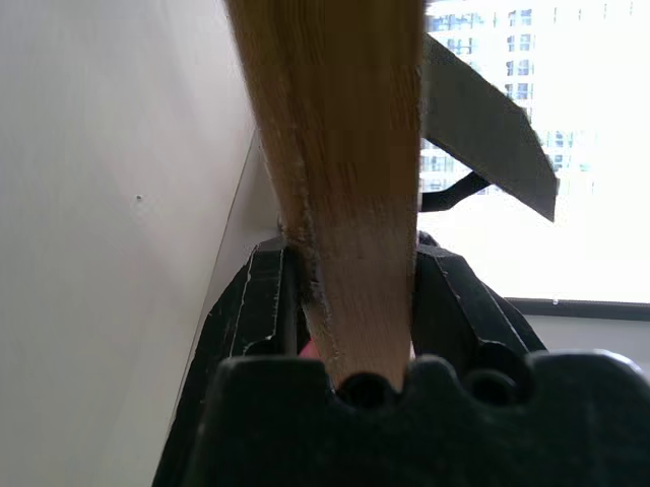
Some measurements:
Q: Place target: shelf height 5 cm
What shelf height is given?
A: The shelf height given is 5 cm.
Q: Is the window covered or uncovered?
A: Uncovered
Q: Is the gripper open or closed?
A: Partly open, around a wooden piece
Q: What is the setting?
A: Indoors, by a bright window
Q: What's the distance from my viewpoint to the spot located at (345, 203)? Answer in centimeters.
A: Roughly 7.9 cm.
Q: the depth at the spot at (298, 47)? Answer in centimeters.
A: 6.3 cm.
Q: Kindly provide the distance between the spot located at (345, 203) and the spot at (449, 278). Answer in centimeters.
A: I get 2.6 cm.
